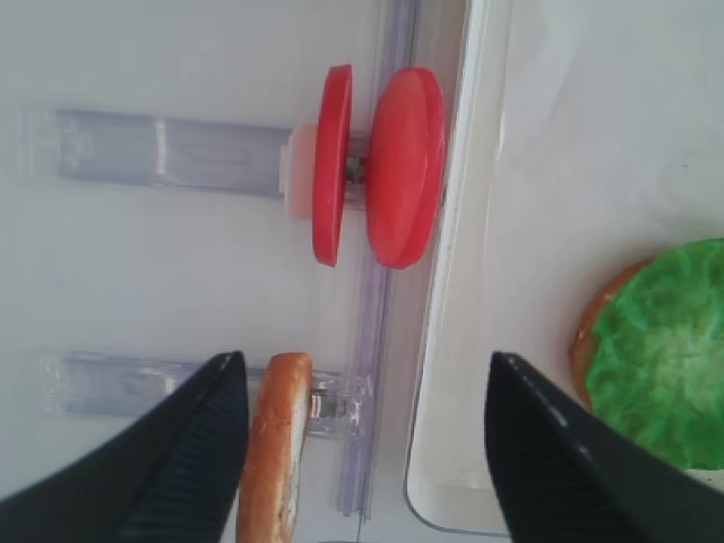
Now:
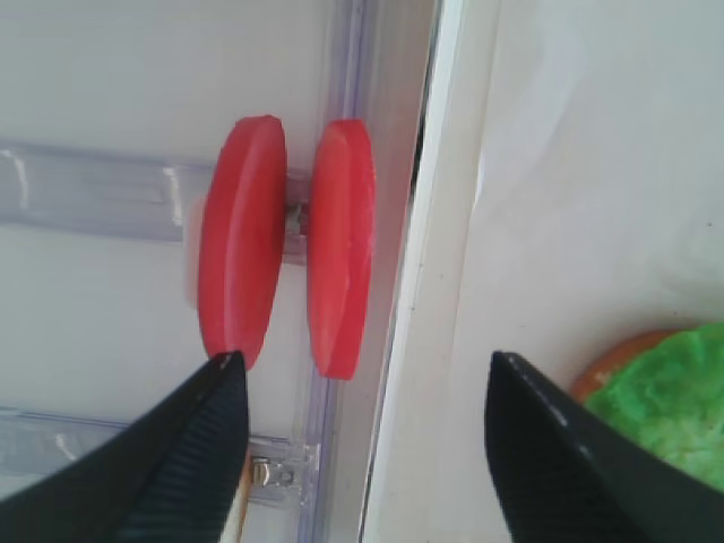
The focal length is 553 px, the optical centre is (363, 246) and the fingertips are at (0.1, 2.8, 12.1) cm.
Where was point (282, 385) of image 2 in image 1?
[338, 322]
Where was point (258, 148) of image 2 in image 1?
[348, 89]
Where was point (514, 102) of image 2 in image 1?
[526, 73]
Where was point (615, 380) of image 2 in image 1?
[621, 294]
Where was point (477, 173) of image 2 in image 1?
[500, 129]
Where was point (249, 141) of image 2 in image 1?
[344, 82]
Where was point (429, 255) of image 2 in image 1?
[463, 199]
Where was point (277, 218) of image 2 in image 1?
[345, 161]
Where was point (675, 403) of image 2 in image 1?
[672, 313]
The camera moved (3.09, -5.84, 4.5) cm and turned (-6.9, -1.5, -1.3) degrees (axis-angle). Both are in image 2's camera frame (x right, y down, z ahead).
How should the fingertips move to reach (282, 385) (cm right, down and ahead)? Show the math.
In image 1: (338, 322)
Lens distortion: small
Without the rotation = (338, 322) rotated by (6.9, 1.5, 1.3) degrees = (352, 254)
Disparity in y = 254 - 385 = -131 px
Pixels from centre = 254 - 246 = 8 px
Depth = (focal length * move down - pixels from centre * move ahead) / disparity = (553 * (-5.84) - 8 * 4.5) / (-131) = (-3229.52 - 36) / (-131) = -3265.52 / (-131) = 24.9 cm
Right of the camera = (x - centre x) * depth / focal length = (282 - 363) * 24.9 / 553 = -3.6 cm
Down from the camera = (y - centre y) * depth / focal length = (385 - 246) * 24.9 / 553 = 6.3 cm
From the fingertips = (right, down, depth) - fingertips = (-3.6, 6.3, 24.9) - (0.1, 2.8, 12.1) = (-3.7, 3.5, 12.8) cm
If I closed now, would that point be between the fingertips? no
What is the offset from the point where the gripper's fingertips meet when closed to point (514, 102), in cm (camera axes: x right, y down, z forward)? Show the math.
In image 1: (526, 73)
Lens distortion: small
Without the rotation = (526, 73) rotated by (6.9, 1.5, 1.3) degrees = (555, -1)
Disparity in y = -1 - 102 = -103 px
Pixels from centre = -1 - 246 = -247 px
Depth = (focal length * move down - pixels from centre * move ahead) / disparity = (553 * (-5.84) - (-247) * 4.5) / (-103) = (-3229.52 - (-1111.5)) / (-103) = -2118.02 / (-103) = 20.6 cm
Right of the camera = (x - centre x) * depth / focal length = (514 - 363) * 20.6 / 553 = 5.6 cm
Down from the camera = (y - centre y) * depth / focal length = (102 - 246) * 20.6 / 553 = -5.4 cm
From the fingertips = (right, down, depth) - fingertips = (5.6, -5.4, 20.6) - (0.1, 2.8, 12.1) = (5.5, -8.2, 8.5) cm
If I closed now, would that point be between the fingertips? no
